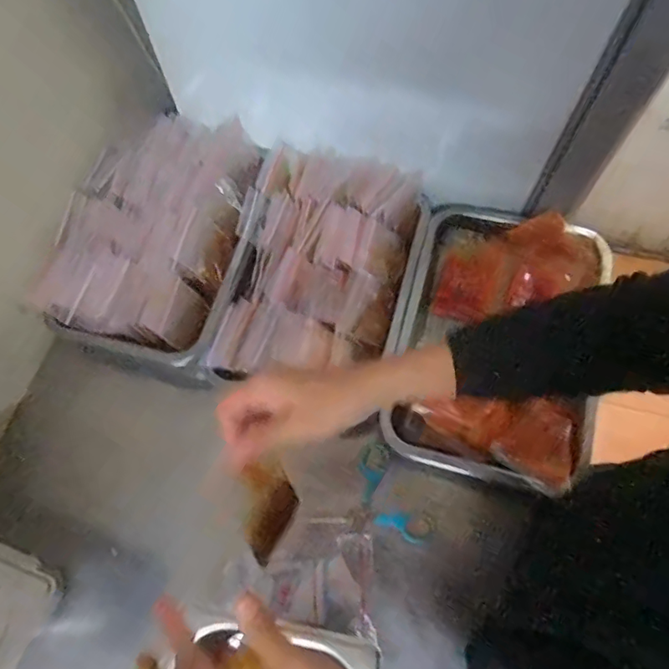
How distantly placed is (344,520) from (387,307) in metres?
0.24

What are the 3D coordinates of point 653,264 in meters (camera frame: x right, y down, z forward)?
(0.916, -0.201, 1.465)

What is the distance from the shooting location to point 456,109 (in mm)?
579

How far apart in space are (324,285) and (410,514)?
0.865 ft

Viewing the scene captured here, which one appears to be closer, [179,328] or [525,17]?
[525,17]

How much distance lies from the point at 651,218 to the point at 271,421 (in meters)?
1.40

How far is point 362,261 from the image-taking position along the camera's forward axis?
1.921ft

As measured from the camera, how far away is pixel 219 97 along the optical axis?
641 millimetres

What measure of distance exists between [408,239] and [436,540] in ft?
1.12

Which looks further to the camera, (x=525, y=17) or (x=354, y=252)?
(x=354, y=252)

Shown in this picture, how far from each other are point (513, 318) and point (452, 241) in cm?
25.3

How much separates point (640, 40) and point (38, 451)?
0.77m

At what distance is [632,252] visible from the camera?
146.5cm

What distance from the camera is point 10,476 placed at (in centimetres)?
57.8

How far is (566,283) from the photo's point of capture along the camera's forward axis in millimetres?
578

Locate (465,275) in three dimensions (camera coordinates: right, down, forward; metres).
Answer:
(0.155, -0.070, 0.602)

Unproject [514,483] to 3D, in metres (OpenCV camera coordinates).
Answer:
(0.178, 0.148, 0.507)

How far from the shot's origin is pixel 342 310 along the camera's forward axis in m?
0.56

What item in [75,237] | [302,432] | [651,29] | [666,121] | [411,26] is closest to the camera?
[302,432]

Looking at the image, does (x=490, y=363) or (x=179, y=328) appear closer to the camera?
(x=490, y=363)

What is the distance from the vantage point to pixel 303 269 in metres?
0.57

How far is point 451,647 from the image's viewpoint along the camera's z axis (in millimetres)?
498

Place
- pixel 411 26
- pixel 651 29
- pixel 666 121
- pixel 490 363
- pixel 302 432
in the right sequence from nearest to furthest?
1. pixel 302 432
2. pixel 490 363
3. pixel 651 29
4. pixel 411 26
5. pixel 666 121
